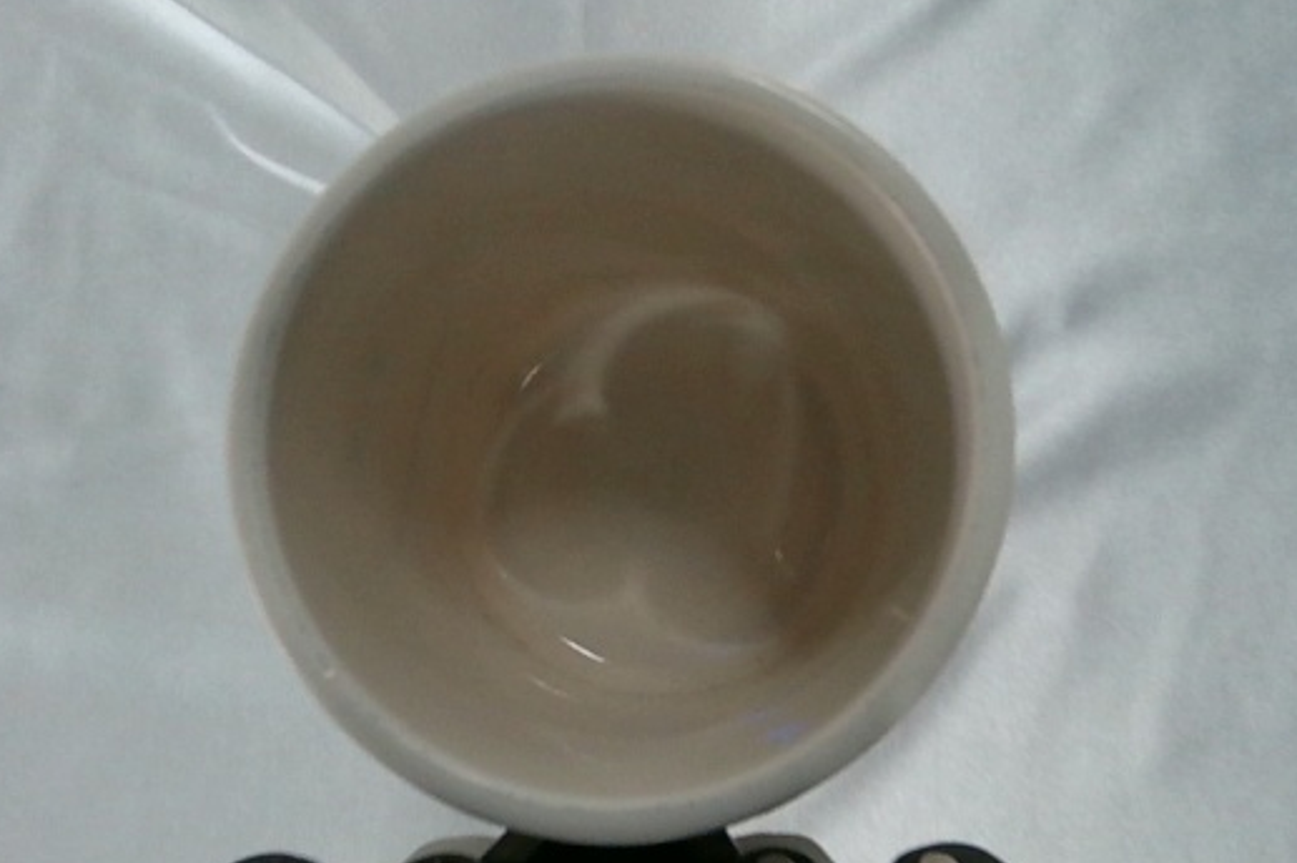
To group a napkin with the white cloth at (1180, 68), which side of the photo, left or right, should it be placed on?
Right
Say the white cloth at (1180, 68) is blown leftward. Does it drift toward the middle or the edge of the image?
The middle
